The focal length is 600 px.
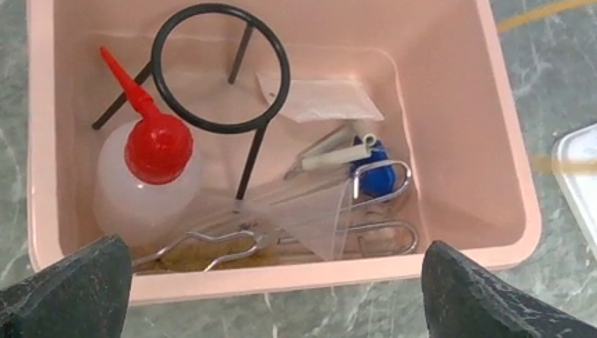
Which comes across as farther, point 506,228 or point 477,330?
point 506,228

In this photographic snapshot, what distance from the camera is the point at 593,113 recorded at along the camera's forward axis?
24.47 inches

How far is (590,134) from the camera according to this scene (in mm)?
594

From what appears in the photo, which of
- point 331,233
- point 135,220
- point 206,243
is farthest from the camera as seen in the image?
point 331,233

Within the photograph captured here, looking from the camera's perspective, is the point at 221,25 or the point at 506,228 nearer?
the point at 506,228

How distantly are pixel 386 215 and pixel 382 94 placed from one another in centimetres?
10.5

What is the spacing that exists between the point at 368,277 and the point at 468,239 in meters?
0.124

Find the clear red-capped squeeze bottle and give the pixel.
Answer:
[150,155]

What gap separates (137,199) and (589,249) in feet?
1.442

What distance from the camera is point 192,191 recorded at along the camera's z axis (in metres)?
0.345

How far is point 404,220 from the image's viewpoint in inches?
18.54

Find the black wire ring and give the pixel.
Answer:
(221, 66)

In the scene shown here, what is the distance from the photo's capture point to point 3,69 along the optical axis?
42.7cm

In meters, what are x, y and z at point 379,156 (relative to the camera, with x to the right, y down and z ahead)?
(0.062, -0.009, 0.452)

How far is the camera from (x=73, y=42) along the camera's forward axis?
1.269 feet

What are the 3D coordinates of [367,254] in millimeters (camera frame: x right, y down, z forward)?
(54, 67, 464)

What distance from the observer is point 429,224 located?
0.457 m

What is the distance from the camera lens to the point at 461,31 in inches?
16.63

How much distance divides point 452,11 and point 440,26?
0.017m
